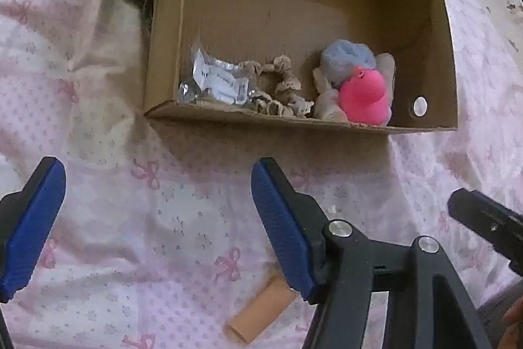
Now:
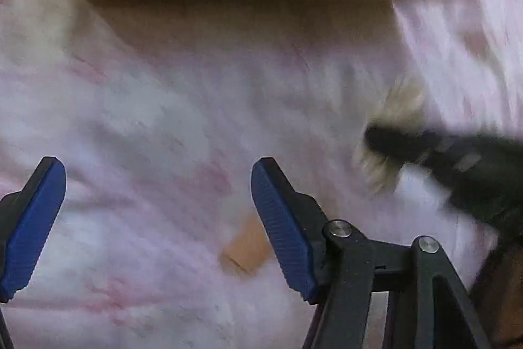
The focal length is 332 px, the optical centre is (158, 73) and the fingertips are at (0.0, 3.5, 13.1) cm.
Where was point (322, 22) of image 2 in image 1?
[327, 151]
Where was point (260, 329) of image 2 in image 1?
out of view
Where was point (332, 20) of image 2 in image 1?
[335, 149]
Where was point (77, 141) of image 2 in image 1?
[130, 230]
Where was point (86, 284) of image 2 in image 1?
[123, 338]
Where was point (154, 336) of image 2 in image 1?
out of view
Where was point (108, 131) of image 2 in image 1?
[157, 225]
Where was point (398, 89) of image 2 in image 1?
[378, 211]
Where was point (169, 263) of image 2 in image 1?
[187, 328]
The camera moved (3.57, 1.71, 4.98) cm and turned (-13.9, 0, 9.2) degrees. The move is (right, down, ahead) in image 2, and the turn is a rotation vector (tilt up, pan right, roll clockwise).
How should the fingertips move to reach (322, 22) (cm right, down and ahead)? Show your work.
Same point in image 1: (327, 151)
Lens distortion: too large to triangulate
Depth by eye ≈ 21.8 cm
Right of the camera ≈ 11.9 cm
Down from the camera ≈ -3.7 cm
Offset = (right, down, depth) − fingertips = (11.9, -3.7, 21.8) − (0.0, 3.5, 13.1) = (11.9, -7.2, 8.7) cm
Would closing now pinch that exact spot? no
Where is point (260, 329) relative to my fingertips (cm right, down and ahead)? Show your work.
Same point in image 1: out of view, so can't triangulate
Depth by eye ≈ 13.0 cm
Right of the camera ≈ 5.3 cm
Down from the camera ≈ 13.4 cm
Offset = (right, down, depth) − fingertips = (5.3, 13.4, 13.0) − (0.0, 3.5, 13.1) = (5.3, 9.9, -0.1) cm
Would closing now pinch that exact spot? no
